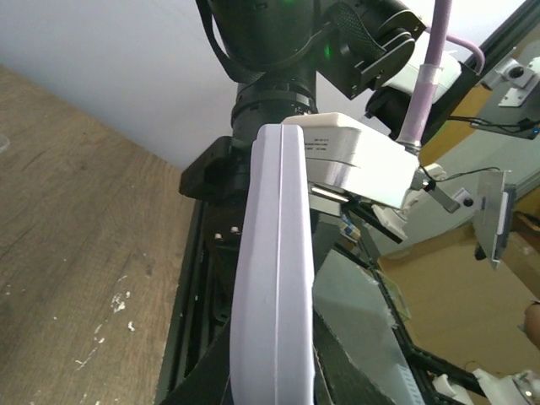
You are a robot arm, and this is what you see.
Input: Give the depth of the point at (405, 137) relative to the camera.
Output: That's 15.4cm.
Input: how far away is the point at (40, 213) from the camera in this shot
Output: Roughly 41.3cm.
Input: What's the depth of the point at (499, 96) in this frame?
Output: It's 74.6cm away.
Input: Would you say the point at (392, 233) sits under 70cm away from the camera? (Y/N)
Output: N.
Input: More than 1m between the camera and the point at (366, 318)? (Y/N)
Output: N.
